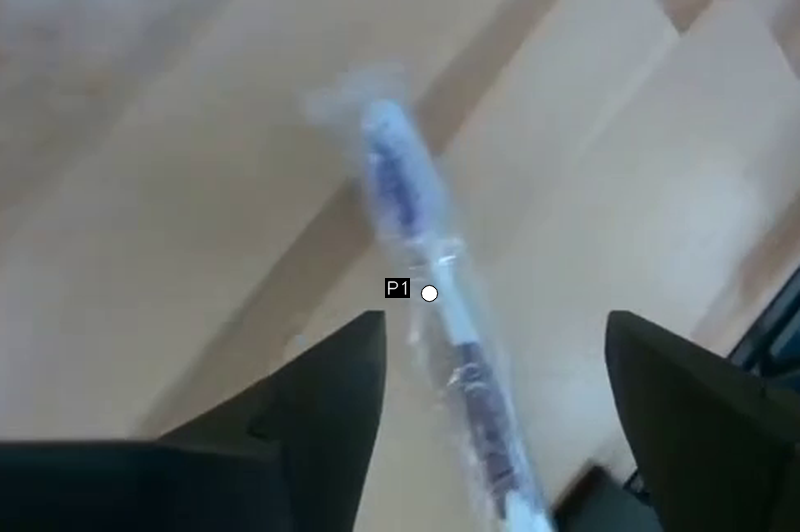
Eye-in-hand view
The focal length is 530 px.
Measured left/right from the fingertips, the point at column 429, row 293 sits 2 cm to the left.
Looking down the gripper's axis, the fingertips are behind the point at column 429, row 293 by 3 cm.
